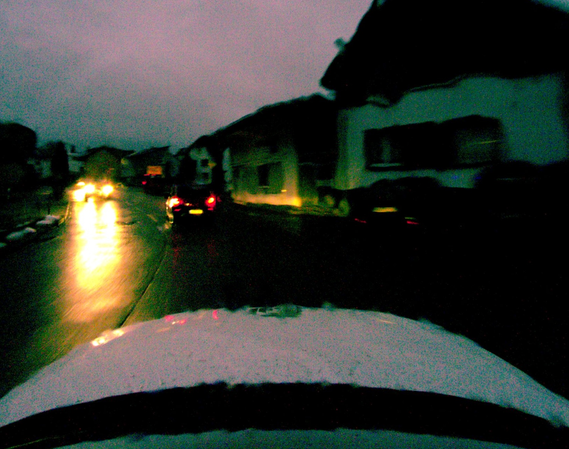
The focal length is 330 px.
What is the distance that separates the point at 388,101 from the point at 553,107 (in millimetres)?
4686

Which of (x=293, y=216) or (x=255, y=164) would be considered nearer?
(x=293, y=216)

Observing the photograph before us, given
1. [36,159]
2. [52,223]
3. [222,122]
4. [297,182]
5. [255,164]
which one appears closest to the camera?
[52,223]

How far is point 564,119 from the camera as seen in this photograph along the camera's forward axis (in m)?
8.98

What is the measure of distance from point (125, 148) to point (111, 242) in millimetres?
39091

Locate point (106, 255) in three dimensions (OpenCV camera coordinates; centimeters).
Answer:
(-388, 64, 721)

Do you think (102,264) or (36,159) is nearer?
(102,264)

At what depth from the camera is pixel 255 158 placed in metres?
20.0

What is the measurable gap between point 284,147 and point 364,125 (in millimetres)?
5311

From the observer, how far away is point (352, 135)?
12.9 metres

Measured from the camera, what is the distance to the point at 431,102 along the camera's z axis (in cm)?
1098

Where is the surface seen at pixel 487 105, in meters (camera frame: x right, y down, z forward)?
(6.17, -3.61, 10.02)

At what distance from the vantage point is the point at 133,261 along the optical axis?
6.76m

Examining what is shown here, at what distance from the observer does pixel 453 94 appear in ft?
34.6

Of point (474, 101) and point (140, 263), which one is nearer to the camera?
point (140, 263)

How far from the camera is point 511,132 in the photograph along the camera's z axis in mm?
9707

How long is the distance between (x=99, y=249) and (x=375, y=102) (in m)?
10.4

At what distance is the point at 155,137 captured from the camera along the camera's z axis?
1718 inches

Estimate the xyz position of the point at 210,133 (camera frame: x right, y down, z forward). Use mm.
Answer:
(-5730, -6960, 24576)

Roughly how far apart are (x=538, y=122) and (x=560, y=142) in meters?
0.75

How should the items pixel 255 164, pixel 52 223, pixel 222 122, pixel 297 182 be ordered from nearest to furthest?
pixel 52 223, pixel 297 182, pixel 255 164, pixel 222 122

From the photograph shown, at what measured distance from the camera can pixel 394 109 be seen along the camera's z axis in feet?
38.6

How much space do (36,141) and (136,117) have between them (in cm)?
1573
